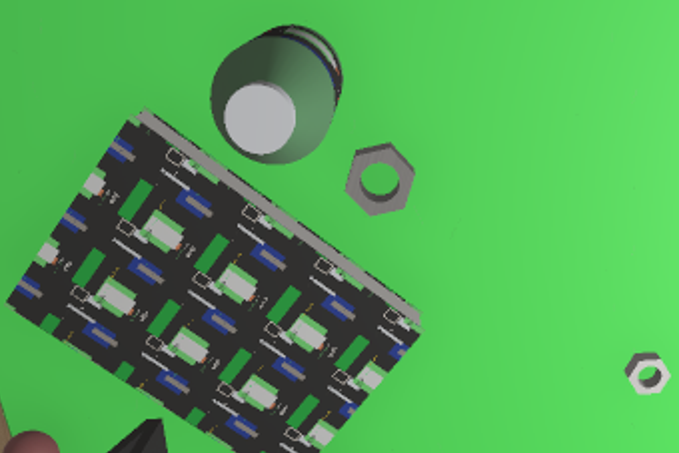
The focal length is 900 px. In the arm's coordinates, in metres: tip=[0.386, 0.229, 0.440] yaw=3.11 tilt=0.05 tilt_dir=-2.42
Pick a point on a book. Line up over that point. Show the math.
Book: at (214, 300)
Spot straight below the gripper: (398, 115)
Offset right in the image: about -0.120 m
Offset up in the image: about -0.105 m
Image right, in the arm's axes = (cos(yaw), sin(yaw)) = (cos(3.11), sin(3.11)) = (-1.000, 0.032)
Image up, in the arm's axes = (-sin(yaw), cos(yaw)) = (-0.032, -1.000)
Move = offset right * image right + offset up * image up = -0.120 * (-1.000, 0.032) + (-0.105) * (-0.032, -1.000) = (0.123, 0.101) m
Target = tip + move = (0.386, 0.229) + (0.123, 0.101) = (0.509, 0.330) m
Length of the move = sqrt(0.123^2 + 0.101^2) = 0.159 m
Lined up already (within 0.02 m)? 0.159 >= 0.02, so no
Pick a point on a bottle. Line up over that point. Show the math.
Bottle: at (278, 94)
Spot straight below the gripper: (398, 115)
Offset right in the image: about -0.053 m
Offset up in the image: about 0.035 m
Image right, in the arm's axes = (cos(yaw), sin(yaw)) = (cos(3.11), sin(3.11)) = (-1.000, 0.032)
Image up, in the arm's axes = (-sin(yaw), cos(yaw)) = (-0.032, -1.000)
Move = offset right * image right + offset up * image up = -0.053 * (-1.000, 0.032) + 0.035 * (-0.032, -1.000) = (0.052, -0.037) m
Target = tip + move = (0.386, 0.229) + (0.052, -0.037) = (0.438, 0.192) m
Length of the move = sqrt(0.052^2 + (-0.037)^2) = 0.064 m
Lined up already (within 0.02 m)? 0.064 >= 0.02, so no
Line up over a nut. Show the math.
Nut: at (374, 200)
Spot straight below the gripper: (398, 115)
Offset right in the image: about -0.016 m
Offset up in the image: about -0.049 m
Image right, in the arm's axes = (cos(yaw), sin(yaw)) = (cos(3.11), sin(3.11)) = (-1.000, 0.032)
Image up, in the arm's axes = (-sin(yaw), cos(yaw)) = (-0.032, -1.000)
Move = offset right * image right + offset up * image up = -0.016 * (-1.000, 0.032) + (-0.049) * (-0.032, -1.000) = (0.018, 0.048) m
Target = tip + move = (0.386, 0.229) + (0.018, 0.048) = (0.404, 0.277) m
Length of the move = sqrt(0.018^2 + 0.048^2) = 0.051 m
Lined up already (within 0.02 m)? 0.051 >= 0.02, so no
